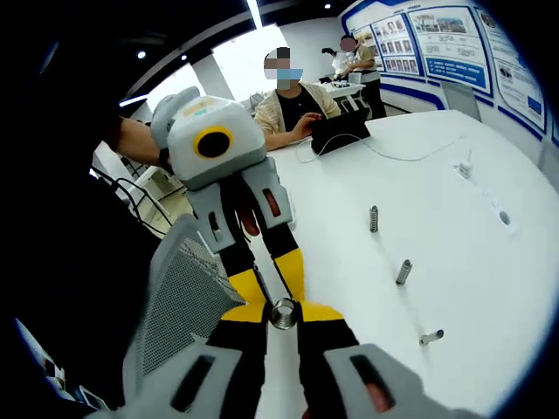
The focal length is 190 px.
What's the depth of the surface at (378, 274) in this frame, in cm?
25.4 cm
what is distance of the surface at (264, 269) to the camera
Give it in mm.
343 mm
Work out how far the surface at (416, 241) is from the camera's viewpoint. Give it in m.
0.261 m
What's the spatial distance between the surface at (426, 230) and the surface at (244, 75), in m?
4.649 m
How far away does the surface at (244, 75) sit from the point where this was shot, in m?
3.299 m
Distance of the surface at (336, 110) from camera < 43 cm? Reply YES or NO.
NO
